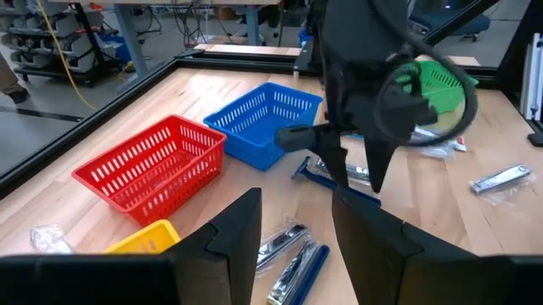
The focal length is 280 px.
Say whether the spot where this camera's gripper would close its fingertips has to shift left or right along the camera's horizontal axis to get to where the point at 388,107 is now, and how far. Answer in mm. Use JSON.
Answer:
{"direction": "right", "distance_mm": 88}

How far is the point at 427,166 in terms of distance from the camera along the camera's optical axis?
0.375m

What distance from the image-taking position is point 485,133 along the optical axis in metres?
0.429

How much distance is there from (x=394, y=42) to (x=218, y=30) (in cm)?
328.8

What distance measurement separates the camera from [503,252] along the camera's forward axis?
0.273 meters

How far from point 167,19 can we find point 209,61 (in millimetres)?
4002

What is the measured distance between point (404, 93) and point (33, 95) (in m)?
3.287

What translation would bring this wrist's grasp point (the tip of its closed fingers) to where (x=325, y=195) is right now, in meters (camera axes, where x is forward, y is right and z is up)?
(0.231, 0.054, -0.031)

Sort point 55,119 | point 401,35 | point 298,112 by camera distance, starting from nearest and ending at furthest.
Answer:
1. point 401,35
2. point 298,112
3. point 55,119

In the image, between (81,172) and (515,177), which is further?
(515,177)

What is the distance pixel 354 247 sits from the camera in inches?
3.31

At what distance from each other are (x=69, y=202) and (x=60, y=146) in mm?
126

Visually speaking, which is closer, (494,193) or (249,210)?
(249,210)

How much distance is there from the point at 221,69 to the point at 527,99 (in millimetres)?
605

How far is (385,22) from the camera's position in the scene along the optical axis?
0.657ft

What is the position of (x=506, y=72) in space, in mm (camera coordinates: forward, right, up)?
(517, 444, 157)

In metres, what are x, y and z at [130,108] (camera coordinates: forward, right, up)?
(0.535, -0.281, 0.090)

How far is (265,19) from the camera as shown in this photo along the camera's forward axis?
10.285 ft

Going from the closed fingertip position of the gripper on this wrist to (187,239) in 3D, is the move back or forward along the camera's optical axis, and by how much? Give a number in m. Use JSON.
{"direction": "back", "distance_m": 0.043}

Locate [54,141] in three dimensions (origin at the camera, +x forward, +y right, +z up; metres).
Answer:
(0.423, -0.341, 0.020)

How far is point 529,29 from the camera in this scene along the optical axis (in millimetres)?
470

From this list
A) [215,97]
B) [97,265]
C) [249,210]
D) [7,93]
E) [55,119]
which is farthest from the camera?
[7,93]

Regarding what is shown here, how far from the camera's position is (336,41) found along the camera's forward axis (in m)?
0.213

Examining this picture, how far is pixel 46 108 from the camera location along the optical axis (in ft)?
7.587

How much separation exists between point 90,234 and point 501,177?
1.632 feet

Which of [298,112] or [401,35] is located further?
[298,112]

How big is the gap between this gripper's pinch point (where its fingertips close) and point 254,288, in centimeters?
18.0
